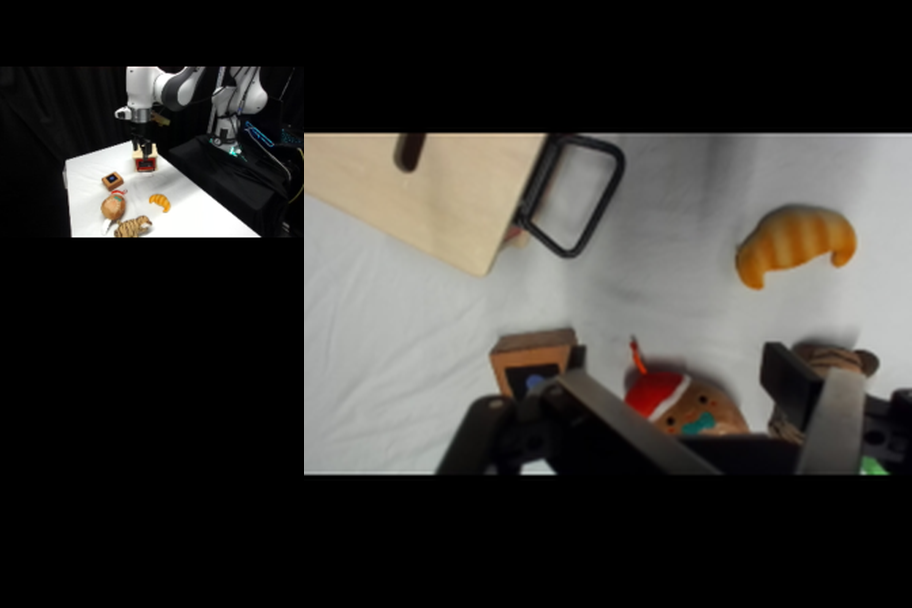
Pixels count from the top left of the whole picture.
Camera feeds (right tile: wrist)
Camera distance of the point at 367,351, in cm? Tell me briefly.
From the lens, the point at 367,351 is about 40.3 cm away.
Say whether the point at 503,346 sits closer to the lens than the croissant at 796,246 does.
no
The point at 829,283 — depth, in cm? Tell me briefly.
Seen from the camera, the point at 829,283 lies at a depth of 34.0 cm.
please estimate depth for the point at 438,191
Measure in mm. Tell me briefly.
Measured from the camera, the point at 438,191 is 225 mm away.
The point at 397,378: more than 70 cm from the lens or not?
no
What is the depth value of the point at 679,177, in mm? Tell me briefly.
Relative to the camera, the point at 679,177 sits at a depth of 315 mm.
